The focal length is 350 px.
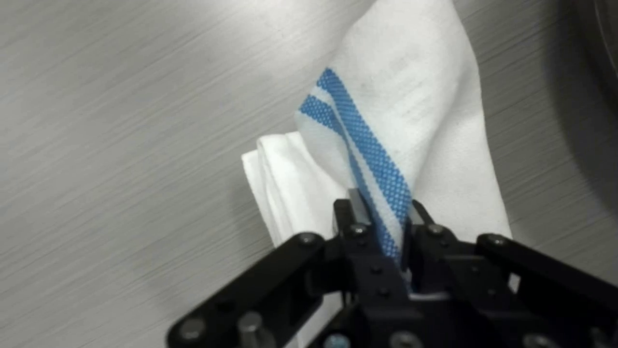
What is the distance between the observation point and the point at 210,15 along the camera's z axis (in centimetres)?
24.2

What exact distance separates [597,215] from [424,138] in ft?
0.53

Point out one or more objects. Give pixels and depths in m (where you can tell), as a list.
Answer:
- frying pan (608, 38)
- towel (410, 126): 0.151 m

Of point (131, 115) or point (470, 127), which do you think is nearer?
point (470, 127)

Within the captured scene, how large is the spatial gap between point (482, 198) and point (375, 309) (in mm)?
113

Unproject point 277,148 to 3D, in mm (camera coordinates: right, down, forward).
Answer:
(-16, -14, 181)

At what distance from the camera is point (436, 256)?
0.11 metres

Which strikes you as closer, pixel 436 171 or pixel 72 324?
pixel 436 171

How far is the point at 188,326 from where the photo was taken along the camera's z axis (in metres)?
0.08

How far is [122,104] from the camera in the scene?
0.825 ft

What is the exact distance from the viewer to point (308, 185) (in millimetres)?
177

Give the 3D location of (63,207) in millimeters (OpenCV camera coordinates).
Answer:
(-182, 23, 261)

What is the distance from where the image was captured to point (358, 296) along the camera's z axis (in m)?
0.09

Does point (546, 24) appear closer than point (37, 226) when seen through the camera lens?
Yes

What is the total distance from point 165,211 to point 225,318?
0.19 meters

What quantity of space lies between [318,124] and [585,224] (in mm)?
191

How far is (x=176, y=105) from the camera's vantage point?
0.25m

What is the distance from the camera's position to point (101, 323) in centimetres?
26.6
